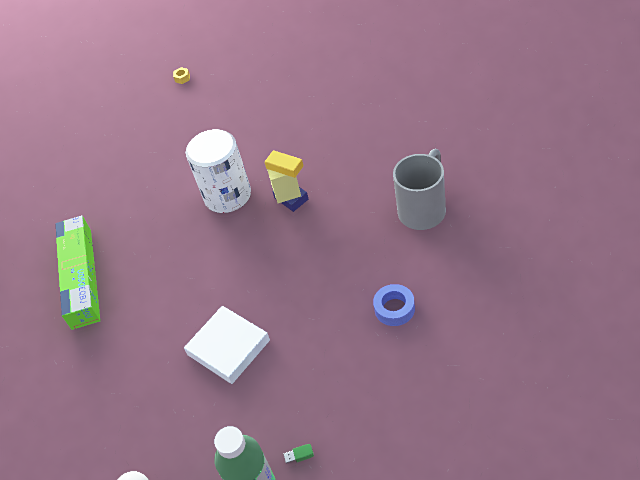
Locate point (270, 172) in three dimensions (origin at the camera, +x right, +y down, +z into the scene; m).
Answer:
(-0.071, -0.097, 1.209)

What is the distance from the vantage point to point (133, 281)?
1.213 m

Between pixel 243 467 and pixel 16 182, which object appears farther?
pixel 16 182

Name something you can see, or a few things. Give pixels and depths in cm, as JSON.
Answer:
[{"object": "plug", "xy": [299, 454], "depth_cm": 99.9}]

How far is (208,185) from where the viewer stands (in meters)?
1.216

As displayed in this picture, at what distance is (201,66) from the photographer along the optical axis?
4.899 ft

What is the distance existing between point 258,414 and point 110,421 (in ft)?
0.634

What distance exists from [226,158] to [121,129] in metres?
0.318

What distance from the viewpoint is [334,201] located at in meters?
1.250

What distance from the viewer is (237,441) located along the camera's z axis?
875 millimetres

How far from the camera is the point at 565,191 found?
1196mm

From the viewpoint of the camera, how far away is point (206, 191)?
123.1 centimetres

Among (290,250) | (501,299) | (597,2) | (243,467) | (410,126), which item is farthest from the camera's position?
(597,2)

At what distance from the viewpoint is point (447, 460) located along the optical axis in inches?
38.46

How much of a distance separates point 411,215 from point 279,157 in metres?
0.206

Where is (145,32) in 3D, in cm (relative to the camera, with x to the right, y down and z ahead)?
(-32.8, -39.0, 158.1)

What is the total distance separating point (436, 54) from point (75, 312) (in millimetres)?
724

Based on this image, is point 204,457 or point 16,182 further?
point 16,182
